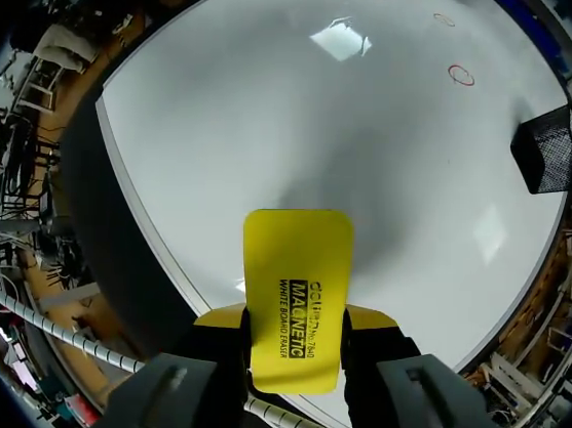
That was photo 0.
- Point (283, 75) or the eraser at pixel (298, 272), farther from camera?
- point (283, 75)
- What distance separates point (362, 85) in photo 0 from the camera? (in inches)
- about 6.1 in
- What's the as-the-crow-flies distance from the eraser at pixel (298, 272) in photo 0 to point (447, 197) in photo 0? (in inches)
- about 5.8 in
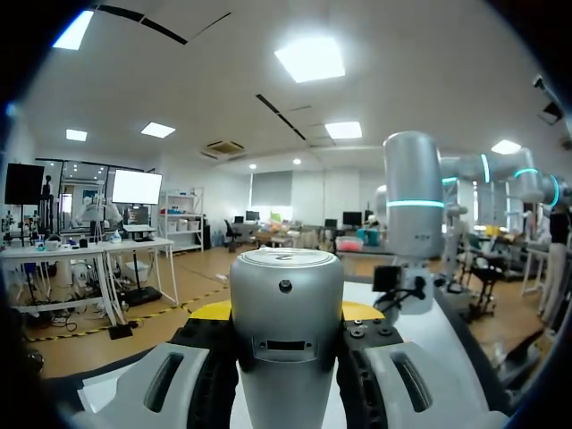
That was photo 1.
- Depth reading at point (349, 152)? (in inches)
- about 157.2 in
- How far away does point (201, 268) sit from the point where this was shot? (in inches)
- about 125.5 in
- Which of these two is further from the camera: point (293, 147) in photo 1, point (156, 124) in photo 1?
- point (293, 147) in photo 1
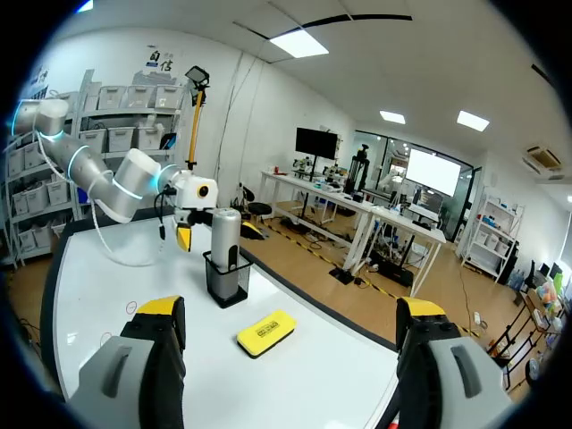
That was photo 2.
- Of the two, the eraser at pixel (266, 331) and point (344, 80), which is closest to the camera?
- the eraser at pixel (266, 331)
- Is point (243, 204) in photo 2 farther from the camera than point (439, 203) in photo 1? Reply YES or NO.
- YES
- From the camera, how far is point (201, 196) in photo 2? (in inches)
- about 13.6 in
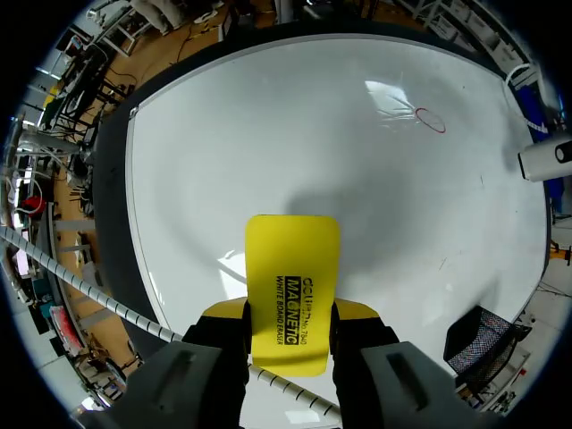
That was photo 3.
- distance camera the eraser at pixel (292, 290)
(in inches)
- about 3.5 in
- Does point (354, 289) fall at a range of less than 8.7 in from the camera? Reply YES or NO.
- YES
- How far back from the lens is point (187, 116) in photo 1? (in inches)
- about 95.9 in
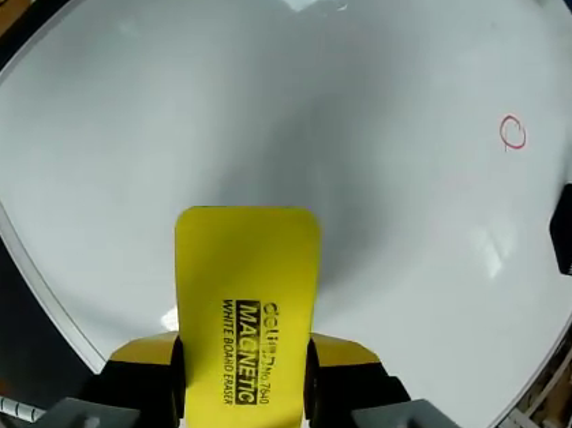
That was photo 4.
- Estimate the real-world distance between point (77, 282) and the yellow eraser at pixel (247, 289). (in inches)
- about 5.2 in
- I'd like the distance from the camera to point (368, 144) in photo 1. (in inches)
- about 142.2 in
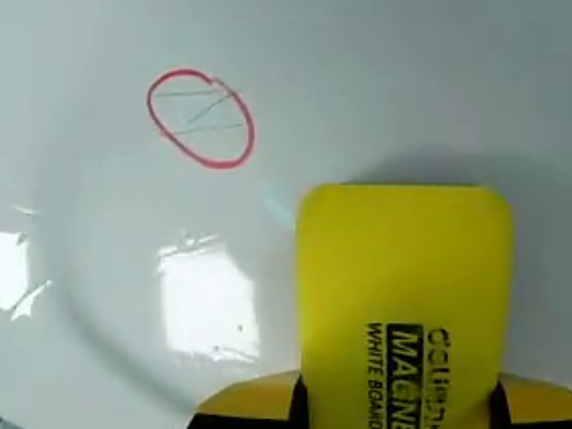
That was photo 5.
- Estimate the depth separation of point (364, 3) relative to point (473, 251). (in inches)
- about 1.4 in
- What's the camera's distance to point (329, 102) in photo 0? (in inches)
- about 6.2 in
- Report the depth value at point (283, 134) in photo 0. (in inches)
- about 6.3 in
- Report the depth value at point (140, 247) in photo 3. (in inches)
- about 6.9 in
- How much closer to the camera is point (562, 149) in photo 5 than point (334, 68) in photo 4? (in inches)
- 2.3 in
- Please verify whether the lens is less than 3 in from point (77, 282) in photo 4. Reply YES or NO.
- NO
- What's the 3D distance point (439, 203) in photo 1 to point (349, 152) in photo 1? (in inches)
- about 166.8 in
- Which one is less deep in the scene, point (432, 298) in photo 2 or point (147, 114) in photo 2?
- point (147, 114) in photo 2
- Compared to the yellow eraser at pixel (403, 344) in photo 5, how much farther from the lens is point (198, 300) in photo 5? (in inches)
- about 2.0 in
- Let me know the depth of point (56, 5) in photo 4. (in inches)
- about 5.2 in
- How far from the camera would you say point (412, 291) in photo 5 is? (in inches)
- about 3.4 in
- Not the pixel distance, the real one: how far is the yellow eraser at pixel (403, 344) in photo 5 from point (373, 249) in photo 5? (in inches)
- about 0.9 in
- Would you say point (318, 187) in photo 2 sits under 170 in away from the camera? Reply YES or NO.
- YES
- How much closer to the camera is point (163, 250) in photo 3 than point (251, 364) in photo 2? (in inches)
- 2.4 in
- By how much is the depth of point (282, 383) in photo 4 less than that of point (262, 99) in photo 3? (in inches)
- 2.9 in
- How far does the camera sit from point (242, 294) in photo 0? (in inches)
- about 6.5 in
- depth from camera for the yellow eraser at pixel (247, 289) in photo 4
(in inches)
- about 3.5 in
